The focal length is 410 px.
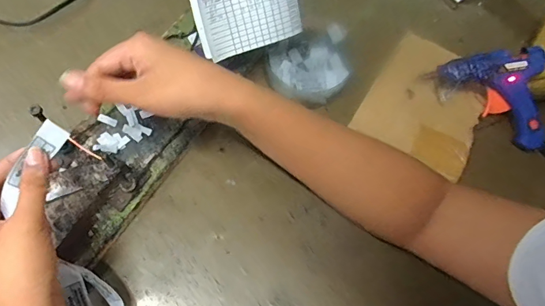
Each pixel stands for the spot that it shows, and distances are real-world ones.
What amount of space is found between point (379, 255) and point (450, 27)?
0.318 metres

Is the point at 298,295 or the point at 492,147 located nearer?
the point at 298,295

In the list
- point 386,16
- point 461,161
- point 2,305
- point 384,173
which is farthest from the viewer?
point 386,16

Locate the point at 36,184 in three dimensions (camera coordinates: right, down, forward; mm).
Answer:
(-166, 22, 275)

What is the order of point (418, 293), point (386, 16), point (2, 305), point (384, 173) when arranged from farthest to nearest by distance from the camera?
point (386, 16) > point (418, 293) > point (384, 173) > point (2, 305)

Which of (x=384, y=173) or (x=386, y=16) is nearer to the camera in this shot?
(x=384, y=173)

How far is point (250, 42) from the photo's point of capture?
1.329 ft

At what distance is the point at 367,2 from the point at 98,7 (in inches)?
13.48

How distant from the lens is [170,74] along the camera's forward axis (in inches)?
11.57

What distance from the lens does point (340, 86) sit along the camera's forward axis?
1.504 feet

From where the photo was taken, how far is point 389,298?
1.270 ft

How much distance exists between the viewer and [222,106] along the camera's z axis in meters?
0.302

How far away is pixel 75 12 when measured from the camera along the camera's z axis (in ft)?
1.613

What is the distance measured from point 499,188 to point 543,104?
0.111 m

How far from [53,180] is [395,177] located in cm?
30.7

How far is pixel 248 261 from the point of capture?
40.0 cm

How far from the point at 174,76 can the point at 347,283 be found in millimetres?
253

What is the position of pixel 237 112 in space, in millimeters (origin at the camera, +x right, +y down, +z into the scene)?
(-27, -31, 306)

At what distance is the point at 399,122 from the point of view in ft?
1.554

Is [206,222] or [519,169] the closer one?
[206,222]

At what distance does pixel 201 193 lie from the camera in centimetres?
42.1

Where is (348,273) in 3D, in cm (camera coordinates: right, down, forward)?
(7.3, 11.7, 39.9)

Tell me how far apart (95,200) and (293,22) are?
0.261 metres
